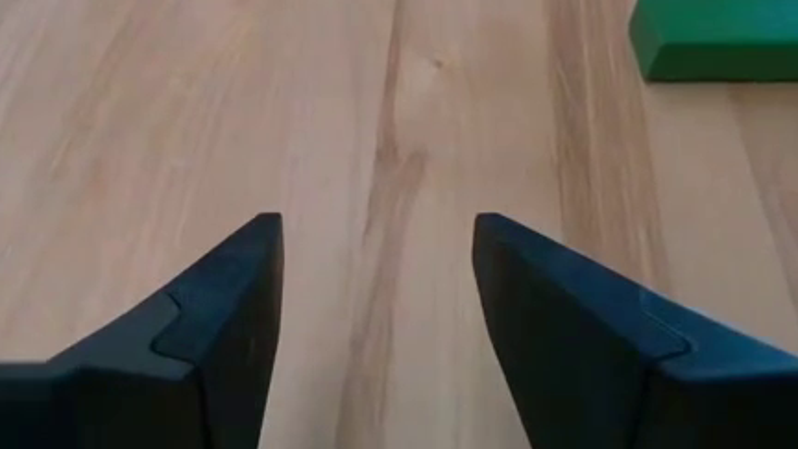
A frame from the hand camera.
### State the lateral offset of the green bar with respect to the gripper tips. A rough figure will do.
107 mm right

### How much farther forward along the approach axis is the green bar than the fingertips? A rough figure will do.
approximately 61 mm

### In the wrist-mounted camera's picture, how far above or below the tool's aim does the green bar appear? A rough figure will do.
29 mm up

